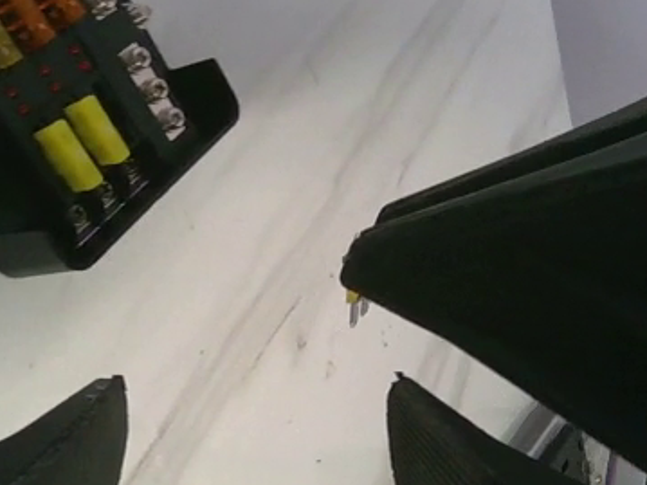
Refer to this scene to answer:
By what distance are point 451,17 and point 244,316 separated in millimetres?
259

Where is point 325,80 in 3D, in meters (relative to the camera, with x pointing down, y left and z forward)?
(-0.074, 0.000, 0.332)

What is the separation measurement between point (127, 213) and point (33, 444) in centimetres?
10.2

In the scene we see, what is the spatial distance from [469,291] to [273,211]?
165mm

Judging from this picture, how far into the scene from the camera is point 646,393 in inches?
4.97

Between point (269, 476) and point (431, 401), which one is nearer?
point (431, 401)

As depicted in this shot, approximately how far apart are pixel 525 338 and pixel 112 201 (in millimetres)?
117

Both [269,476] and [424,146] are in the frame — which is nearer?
[269,476]

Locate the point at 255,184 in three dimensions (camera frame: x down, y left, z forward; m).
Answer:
(-0.023, 0.028, 0.285)

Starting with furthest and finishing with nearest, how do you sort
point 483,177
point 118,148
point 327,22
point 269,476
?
point 327,22 > point 269,476 > point 118,148 > point 483,177

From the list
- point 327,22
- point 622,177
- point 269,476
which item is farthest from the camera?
point 327,22

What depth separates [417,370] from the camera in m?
0.37

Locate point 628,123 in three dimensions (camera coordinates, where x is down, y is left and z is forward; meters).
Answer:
(-0.022, -0.058, 0.143)

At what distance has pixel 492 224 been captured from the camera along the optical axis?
13.0cm

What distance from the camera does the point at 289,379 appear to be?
0.948 ft

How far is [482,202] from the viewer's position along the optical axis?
13.3cm

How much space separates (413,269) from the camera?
0.463 ft

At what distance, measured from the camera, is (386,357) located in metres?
0.35

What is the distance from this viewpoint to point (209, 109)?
23.0 cm

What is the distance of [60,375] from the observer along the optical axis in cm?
20.4

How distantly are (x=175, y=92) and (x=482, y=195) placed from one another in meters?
0.12

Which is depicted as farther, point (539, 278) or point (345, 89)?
point (345, 89)
